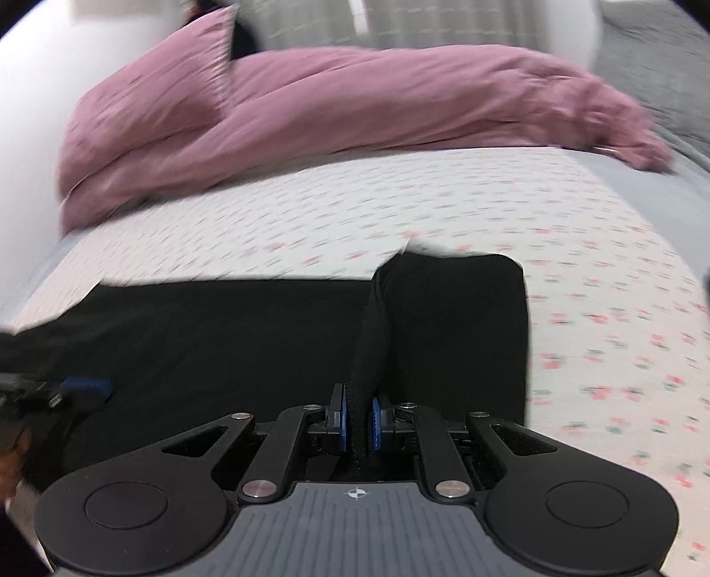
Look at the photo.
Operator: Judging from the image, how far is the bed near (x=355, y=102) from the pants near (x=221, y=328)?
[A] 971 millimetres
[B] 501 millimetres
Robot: B
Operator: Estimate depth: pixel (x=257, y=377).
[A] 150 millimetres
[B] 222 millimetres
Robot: B
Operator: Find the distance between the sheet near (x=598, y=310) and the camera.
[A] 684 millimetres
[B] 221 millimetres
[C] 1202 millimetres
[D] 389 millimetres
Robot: B
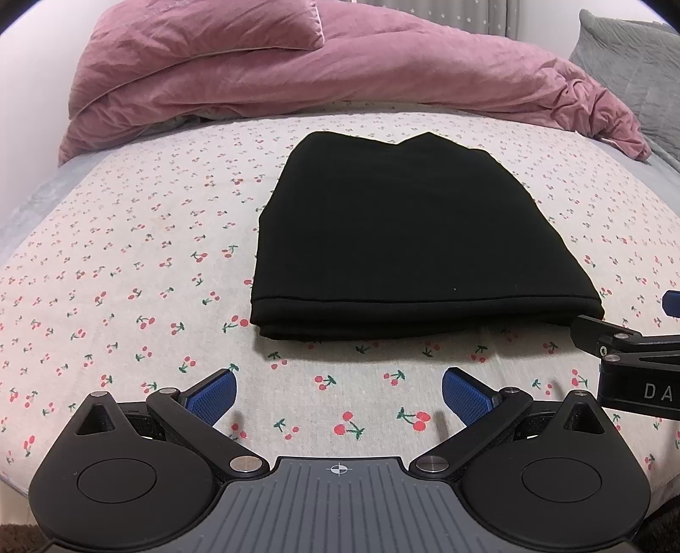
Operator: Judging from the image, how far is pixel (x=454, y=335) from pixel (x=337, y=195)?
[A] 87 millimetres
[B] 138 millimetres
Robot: B
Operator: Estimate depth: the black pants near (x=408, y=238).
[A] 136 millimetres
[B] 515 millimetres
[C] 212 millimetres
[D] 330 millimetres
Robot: C
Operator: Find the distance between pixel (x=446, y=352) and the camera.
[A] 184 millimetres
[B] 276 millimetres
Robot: A
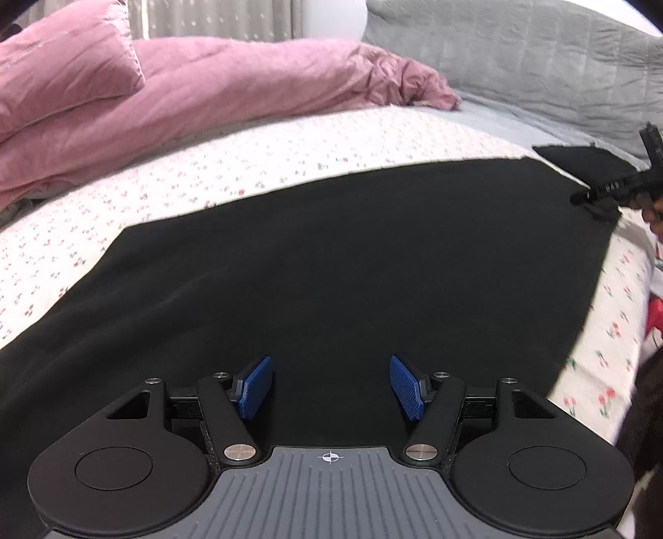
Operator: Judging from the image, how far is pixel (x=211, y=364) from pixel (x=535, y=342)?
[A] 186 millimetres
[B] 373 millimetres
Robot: A
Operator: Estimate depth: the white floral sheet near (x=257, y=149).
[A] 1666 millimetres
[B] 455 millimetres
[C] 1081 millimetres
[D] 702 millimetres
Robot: B
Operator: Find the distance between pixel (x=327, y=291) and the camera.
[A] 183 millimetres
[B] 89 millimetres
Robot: A
